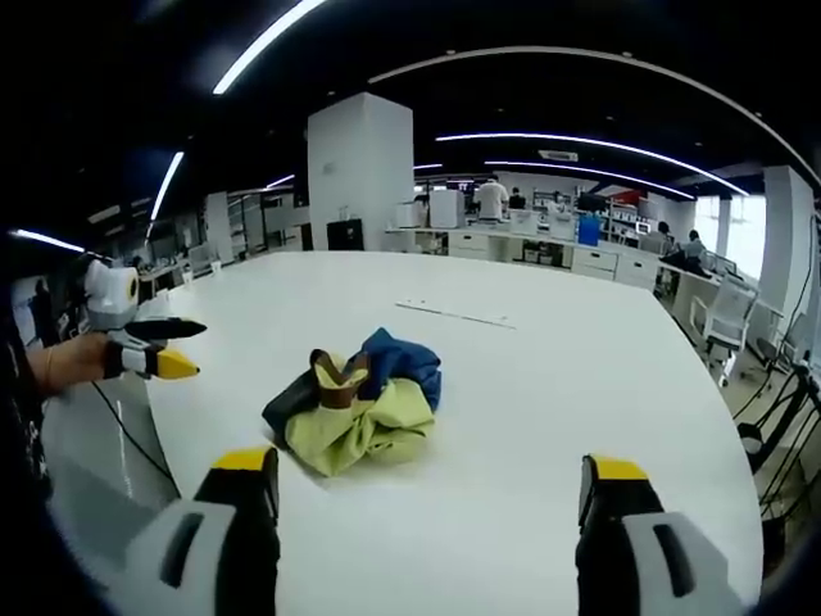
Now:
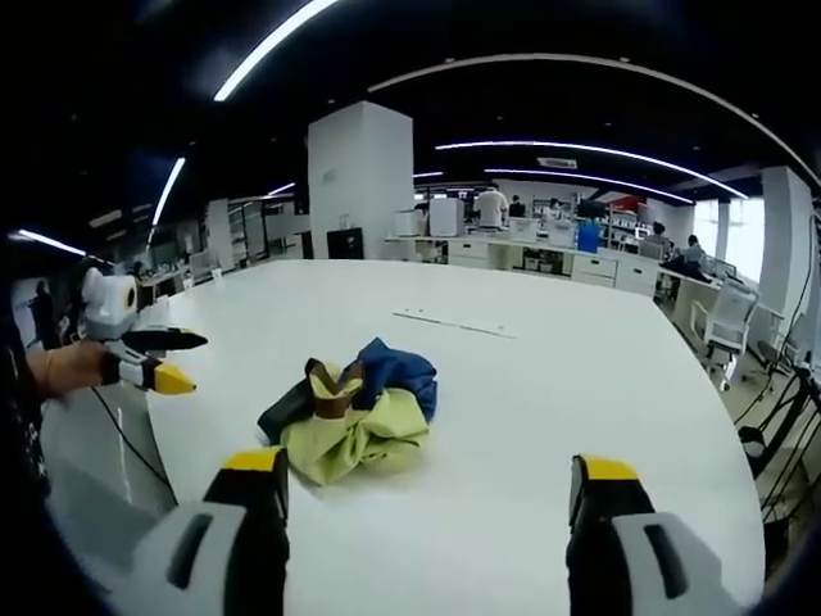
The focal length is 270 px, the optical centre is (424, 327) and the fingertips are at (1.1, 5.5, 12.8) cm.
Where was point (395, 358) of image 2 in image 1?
[399, 348]
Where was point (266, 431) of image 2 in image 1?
[270, 423]
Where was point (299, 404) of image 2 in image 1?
[304, 395]
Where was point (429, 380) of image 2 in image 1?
[433, 370]
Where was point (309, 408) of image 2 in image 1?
[315, 398]
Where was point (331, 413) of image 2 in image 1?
[337, 403]
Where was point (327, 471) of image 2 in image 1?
[333, 462]
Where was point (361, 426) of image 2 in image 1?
[367, 416]
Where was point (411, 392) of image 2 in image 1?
[416, 382]
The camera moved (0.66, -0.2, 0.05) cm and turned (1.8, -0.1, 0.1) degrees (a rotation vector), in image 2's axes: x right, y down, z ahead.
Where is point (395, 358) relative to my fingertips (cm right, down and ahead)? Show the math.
Same point in image 1: (399, 348)
Lens distortion: small
Corrected for the turn = (399, 348) rotated by (-1.8, 0.1, -0.1) degrees = (399, 357)
Disparity in x = 399 - 395 = 4 px, too small to triangulate
Depth ≈ 33.1 cm
Right of the camera = (x - centre x) × depth / focal length = (395 - 424) × 33.1 / 270 = -3.6 cm
Down from the camera = (y - centre y) × depth / focal length = (358 - 327) × 33.1 / 270 = 3.8 cm
Offset = (right, down, depth) - fingertips = (-3.6, 3.8, 33.1) - (1.1, 5.5, 12.8) = (-4.7, -1.7, 20.3) cm
Would closing now pinch that exact spot? no
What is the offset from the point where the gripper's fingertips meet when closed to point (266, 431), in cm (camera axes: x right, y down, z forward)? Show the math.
Same point in image 1: (270, 423)
Lens distortion: too large to triangulate
Depth ≈ 25.9 cm
Right of the camera ≈ -18.4 cm
Down from the camera ≈ 12.1 cm
Offset = (right, down, depth) - fingertips = (-18.4, 12.1, 25.9) - (1.1, 5.5, 12.8) = (-19.5, 6.6, 13.1) cm
Would closing now pinch that exact spot? no
